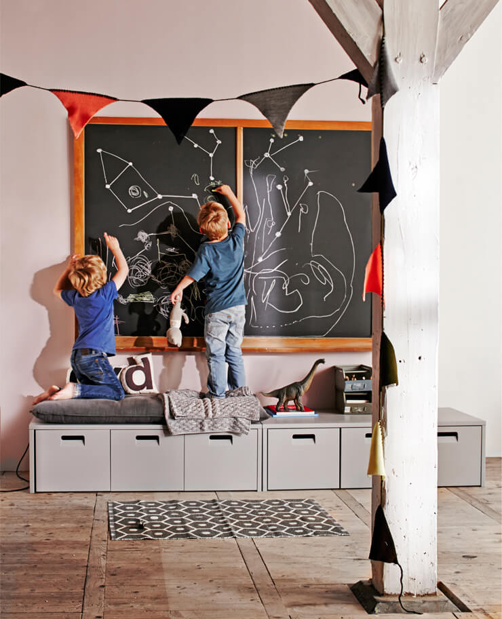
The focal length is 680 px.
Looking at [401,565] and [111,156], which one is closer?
[401,565]

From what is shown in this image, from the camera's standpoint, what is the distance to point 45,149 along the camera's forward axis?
13.2 ft

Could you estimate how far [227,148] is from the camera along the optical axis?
412 centimetres

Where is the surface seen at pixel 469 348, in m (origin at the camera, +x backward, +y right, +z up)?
(-4.35, 1.39, -0.25)

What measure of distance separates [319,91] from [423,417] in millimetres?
2550

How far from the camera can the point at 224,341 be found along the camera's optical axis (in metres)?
3.98

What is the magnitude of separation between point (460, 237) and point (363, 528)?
207cm

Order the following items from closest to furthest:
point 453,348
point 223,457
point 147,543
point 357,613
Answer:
1. point 357,613
2. point 147,543
3. point 223,457
4. point 453,348

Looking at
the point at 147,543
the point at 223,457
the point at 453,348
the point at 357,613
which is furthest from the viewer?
the point at 453,348

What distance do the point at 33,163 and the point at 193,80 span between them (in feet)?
3.52

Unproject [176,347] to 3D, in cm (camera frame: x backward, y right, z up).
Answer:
(-407, -44, -23)

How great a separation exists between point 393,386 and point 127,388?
6.67 feet

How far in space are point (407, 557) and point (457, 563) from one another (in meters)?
0.53

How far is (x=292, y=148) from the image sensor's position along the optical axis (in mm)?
4160

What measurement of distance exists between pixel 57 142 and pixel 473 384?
2.97 metres

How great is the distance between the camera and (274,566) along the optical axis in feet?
8.71

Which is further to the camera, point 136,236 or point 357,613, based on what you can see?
point 136,236

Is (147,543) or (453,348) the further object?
(453,348)

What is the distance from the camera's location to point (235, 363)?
4008mm

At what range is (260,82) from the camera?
4145mm

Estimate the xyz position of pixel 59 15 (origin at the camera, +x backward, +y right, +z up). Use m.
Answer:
(-4.01, -1.13, 1.73)

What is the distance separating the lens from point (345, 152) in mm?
4203

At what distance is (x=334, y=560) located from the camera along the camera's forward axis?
2727 mm
